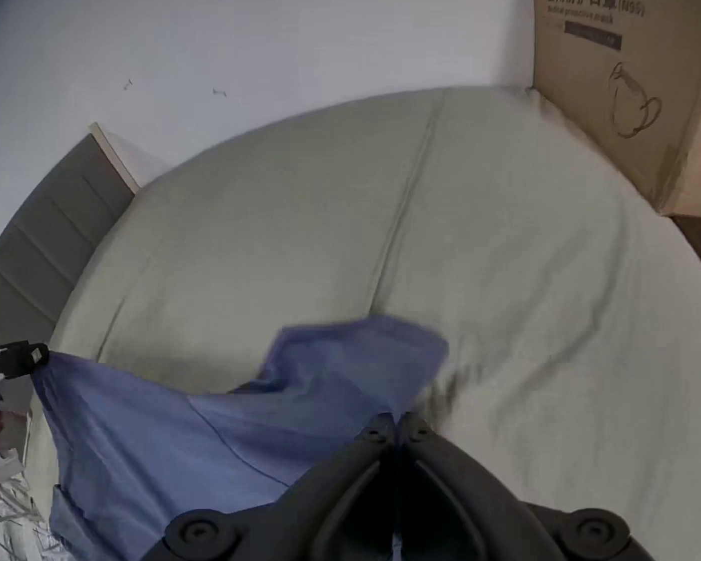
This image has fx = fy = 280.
1. Check which of pixel x=280, y=135 and pixel x=612, y=318 is farther from the camera.
It would be pixel x=280, y=135.
2. how far away is pixel x=389, y=117 from pixel x=612, y=318
That's roughly 563 mm.
3. Which one is deeper in the image, pixel x=262, y=300 or pixel x=411, y=158?
Probably pixel x=411, y=158.
4. Give me the range from the camera to pixel x=570, y=507.
Looks like 114 mm.
5. Along the viewing direction, how far away is pixel x=470, y=163?
It's about 377 mm away.
